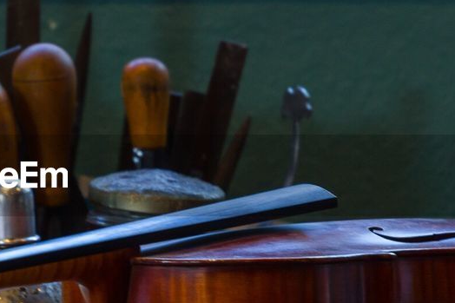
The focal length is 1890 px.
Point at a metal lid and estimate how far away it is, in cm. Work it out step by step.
Location: (151, 192)
Edges: (88, 191), (225, 193)
Apparent size = √((225 - 88)² + (193 - 191)²) = 137 px
Actual size ≈ 7.7 cm
Distance = focal length × actual size / apparent size = 1890 × 7.7 / 137 = 106.2 cm
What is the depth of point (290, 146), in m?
1.357
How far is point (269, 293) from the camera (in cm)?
85.0
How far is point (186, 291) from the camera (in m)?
0.853
